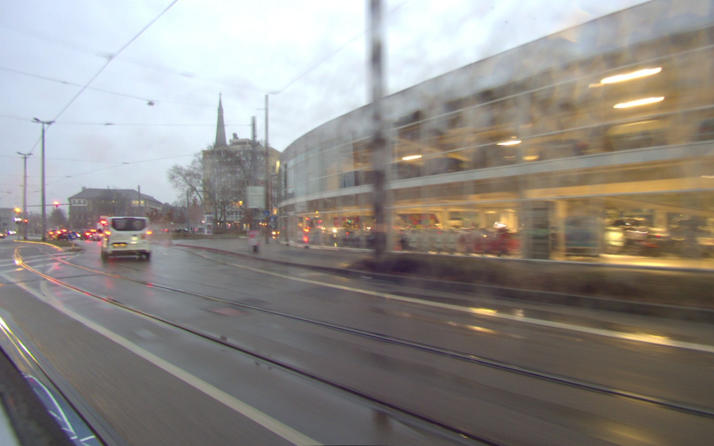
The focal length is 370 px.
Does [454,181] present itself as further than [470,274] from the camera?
Yes

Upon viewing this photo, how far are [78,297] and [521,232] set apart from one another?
1308 cm

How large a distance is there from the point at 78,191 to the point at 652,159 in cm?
3235

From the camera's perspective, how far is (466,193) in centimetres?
1598

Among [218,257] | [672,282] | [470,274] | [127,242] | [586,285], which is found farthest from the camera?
[218,257]

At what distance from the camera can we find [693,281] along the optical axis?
20.0ft

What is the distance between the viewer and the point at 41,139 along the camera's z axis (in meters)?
44.7

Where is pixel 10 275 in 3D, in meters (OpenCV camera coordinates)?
(-11.20, 1.71, 12.18)

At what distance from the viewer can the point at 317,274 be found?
1072 cm

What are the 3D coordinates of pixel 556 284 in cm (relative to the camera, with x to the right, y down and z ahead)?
(410, 122, 741)

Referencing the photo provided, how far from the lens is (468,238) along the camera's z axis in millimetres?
14550

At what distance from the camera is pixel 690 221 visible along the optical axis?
9309 mm

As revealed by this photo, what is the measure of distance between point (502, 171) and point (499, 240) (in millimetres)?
2984

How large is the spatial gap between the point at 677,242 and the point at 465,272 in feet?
18.7

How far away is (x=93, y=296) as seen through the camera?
7.80 metres

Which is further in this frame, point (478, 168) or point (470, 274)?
point (478, 168)

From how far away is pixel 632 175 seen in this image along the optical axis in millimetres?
11054

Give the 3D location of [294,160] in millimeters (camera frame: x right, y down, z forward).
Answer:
(-3908, -4044, 25346)

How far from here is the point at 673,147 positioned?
31.4 feet

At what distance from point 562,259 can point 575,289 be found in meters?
5.00

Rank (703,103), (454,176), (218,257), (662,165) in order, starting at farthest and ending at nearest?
(218,257) > (454,176) > (662,165) > (703,103)

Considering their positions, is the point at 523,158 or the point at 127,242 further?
the point at 127,242

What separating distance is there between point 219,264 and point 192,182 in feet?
223
